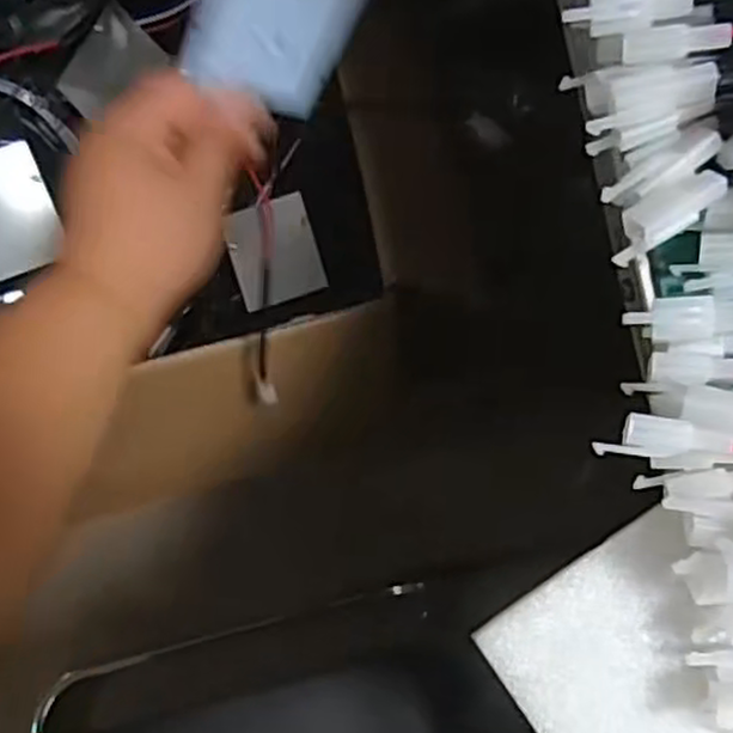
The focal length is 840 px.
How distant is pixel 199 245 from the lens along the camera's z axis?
1.304 feet

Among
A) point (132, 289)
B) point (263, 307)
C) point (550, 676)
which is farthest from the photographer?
point (263, 307)

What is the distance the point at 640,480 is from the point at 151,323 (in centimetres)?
22.8

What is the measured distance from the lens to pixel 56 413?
0.349m

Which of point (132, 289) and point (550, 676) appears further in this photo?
point (132, 289)

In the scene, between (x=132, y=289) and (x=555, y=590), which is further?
(x=132, y=289)

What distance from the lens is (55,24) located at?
1.923 ft

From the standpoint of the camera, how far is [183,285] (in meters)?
0.395

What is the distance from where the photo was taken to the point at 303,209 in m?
0.617

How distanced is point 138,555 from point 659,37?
0.879 meters

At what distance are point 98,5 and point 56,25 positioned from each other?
0.102 feet

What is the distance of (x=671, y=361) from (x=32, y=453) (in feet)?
0.806

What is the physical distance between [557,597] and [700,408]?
7.1cm

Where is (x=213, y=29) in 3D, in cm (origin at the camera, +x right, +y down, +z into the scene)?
(-6.5, -14.0, 37.7)

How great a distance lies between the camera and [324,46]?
404 millimetres

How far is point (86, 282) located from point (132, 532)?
26.55 inches

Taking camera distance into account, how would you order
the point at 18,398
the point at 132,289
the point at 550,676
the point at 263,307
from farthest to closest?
the point at 263,307, the point at 132,289, the point at 18,398, the point at 550,676

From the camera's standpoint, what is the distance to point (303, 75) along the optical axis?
0.409m

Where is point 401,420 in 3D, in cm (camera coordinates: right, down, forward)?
(4.2, 7.0, 101.8)

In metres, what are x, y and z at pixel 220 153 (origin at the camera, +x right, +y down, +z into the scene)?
(-0.066, -0.094, 0.398)

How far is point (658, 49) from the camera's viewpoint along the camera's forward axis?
0.852 ft

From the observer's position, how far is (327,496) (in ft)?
3.468
